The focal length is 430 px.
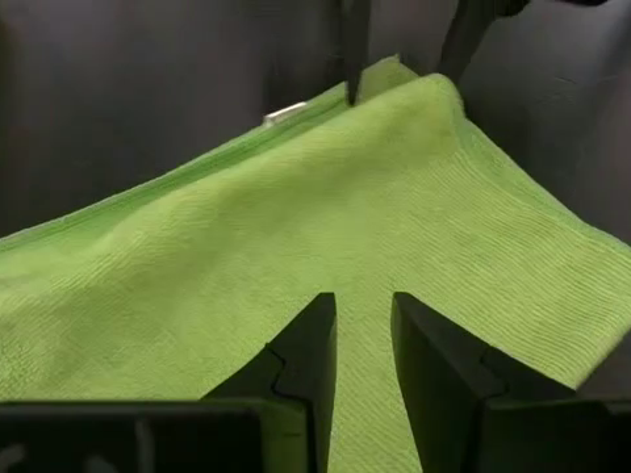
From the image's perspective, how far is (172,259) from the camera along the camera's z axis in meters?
0.171

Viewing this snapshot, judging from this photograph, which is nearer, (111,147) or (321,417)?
(321,417)

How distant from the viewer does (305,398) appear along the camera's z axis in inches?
2.28

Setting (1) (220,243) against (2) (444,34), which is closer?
(1) (220,243)

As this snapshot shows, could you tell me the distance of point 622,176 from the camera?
219 mm

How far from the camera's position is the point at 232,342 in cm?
16.8

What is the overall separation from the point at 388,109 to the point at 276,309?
0.339 feet

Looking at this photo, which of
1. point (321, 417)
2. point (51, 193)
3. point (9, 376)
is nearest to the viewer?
point (321, 417)

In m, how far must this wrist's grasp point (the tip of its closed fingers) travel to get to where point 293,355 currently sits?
0.041

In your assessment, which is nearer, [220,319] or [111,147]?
[220,319]

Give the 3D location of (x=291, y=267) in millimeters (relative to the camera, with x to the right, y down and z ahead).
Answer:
(-10, 13, 184)

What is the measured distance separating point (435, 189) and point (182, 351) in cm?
12.9

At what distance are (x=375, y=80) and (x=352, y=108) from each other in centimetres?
4.0

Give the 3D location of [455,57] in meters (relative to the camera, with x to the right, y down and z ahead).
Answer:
(0.064, -0.082, 0.192)

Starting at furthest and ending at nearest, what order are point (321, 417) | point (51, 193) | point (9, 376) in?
1. point (51, 193)
2. point (9, 376)
3. point (321, 417)

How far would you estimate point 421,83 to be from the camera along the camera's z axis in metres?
0.198

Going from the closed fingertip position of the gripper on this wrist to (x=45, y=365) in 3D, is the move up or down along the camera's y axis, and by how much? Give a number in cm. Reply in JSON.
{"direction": "down", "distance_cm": 2.8}

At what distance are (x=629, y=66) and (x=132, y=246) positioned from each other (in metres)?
0.308

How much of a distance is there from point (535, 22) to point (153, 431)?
32.9 cm

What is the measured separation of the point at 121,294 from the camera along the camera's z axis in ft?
0.542

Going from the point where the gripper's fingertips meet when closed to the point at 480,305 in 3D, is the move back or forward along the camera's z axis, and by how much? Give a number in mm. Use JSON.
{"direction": "forward", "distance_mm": 63}

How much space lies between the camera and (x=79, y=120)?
232 mm

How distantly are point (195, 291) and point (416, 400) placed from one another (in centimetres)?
11.3

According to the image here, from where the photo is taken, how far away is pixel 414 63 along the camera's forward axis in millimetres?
249

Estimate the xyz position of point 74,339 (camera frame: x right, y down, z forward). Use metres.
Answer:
(-0.090, 0.039, 0.161)

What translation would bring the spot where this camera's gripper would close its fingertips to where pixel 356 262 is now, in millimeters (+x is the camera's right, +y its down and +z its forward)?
(5, -9, 75)

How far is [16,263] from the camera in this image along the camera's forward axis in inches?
6.96
